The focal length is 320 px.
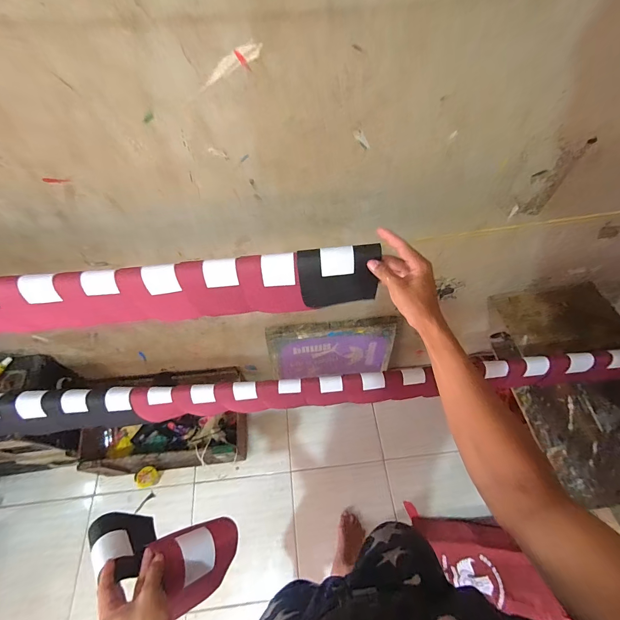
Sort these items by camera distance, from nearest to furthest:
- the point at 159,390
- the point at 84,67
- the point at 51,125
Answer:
the point at 84,67 < the point at 51,125 < the point at 159,390

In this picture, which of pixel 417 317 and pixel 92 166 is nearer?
pixel 417 317

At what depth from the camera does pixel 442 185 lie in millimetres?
672

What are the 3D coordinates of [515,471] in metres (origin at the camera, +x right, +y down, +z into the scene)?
(0.227, 0.179, 0.355)

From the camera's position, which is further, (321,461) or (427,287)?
(321,461)

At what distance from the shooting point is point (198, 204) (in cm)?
63.9

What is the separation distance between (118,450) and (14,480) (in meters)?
0.491

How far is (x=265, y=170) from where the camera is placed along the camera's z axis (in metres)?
0.592

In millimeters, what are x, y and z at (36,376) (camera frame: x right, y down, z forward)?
(-902, 219, 1055)

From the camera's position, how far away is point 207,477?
1.326m

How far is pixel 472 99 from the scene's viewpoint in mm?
524

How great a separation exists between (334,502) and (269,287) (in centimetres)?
117.0

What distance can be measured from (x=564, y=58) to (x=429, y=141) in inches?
8.17

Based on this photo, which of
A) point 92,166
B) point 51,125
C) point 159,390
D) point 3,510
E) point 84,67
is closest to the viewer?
point 84,67

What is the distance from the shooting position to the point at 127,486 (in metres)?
1.350

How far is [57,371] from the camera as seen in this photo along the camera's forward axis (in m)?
1.132

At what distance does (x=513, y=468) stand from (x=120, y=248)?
810 millimetres

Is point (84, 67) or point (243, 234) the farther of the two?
point (243, 234)

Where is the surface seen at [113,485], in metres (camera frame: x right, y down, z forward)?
(-0.825, 0.737, 1.342)

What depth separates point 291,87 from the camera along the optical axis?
18.77 inches

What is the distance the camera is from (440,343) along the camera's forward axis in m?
0.437

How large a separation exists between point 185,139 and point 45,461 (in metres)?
1.325

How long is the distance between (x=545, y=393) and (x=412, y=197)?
638 mm
